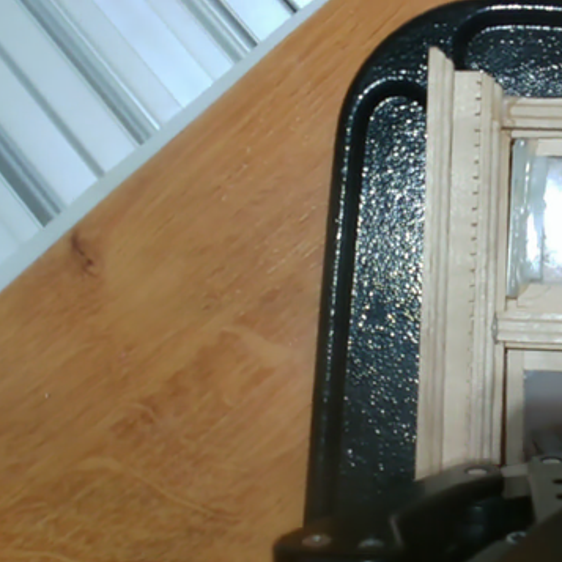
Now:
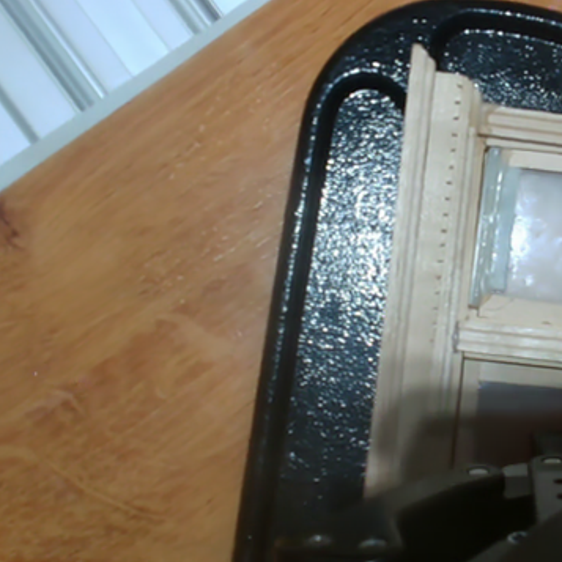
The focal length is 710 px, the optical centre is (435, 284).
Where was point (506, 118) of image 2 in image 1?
[528, 109]
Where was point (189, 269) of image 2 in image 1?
[245, 283]
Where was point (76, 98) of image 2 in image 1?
[135, 133]
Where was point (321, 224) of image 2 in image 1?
[361, 229]
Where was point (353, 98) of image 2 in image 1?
[383, 106]
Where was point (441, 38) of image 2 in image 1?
[463, 39]
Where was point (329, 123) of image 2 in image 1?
[362, 132]
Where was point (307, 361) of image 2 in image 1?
[357, 361]
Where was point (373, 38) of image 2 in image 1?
[398, 47]
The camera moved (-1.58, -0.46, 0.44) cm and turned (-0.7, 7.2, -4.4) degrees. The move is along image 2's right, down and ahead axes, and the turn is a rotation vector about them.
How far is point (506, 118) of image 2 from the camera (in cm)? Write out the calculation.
Same point in image 1: (528, 109)
Lens distortion: small
With the camera's turn undone = (528, 109) rotated by (0.7, -7.2, 4.4) degrees = (452, 106)
Parallax in x = 452 - 506 = -54 px
Pixels from centre = 452 - 435 = 17 px
Depth = (focal length * move right - pixels from centre * move ahead) / parallax = (710 * (-1.58) - 17 * 0.44) / (-54) = (-1121.8 - 7.48) / (-54) = -1129.28 / (-54) = 20.9 cm
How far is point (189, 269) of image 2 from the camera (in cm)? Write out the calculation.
Same point in image 1: (245, 283)
Lens distortion: small
With the camera's turn undone = (245, 283) rotated by (0.7, -7.2, 4.4) degrees = (147, 255)
Parallax in x = 147 - 189 = -42 px
Pixels from centre = 147 - 435 = -288 px
Depth = (focal length * move right - pixels from centre * move ahead) / parallax = (710 * (-1.58) - (-288) * 0.44) / (-42) = (-1121.8 - (-126.72)) / (-42) = -995.08 / (-42) = 23.7 cm
